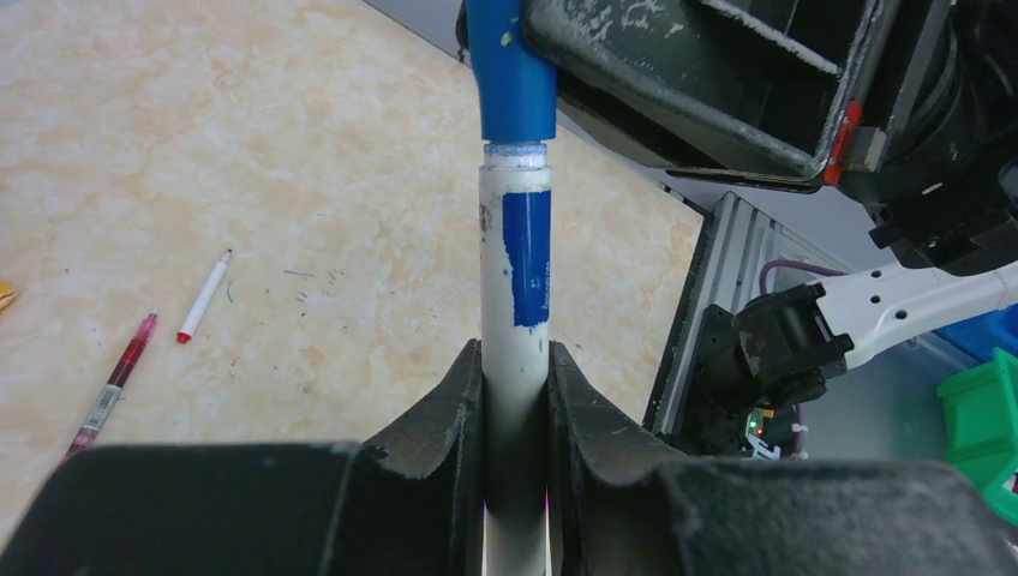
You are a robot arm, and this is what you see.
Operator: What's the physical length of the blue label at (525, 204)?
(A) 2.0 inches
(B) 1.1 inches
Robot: B
